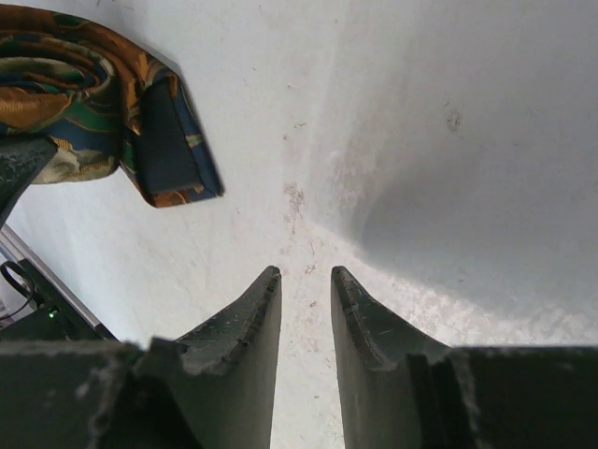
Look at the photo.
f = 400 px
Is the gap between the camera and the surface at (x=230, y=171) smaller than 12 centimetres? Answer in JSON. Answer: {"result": false}
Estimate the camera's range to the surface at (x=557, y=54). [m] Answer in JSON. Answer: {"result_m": 0.091}
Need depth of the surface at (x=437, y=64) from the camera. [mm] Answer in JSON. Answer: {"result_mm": 108}
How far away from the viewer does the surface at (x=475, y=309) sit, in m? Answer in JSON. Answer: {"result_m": 0.132}
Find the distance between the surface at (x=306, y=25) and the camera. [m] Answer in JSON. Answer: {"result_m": 0.129}
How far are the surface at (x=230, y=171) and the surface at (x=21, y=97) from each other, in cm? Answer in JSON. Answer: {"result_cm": 8.7}
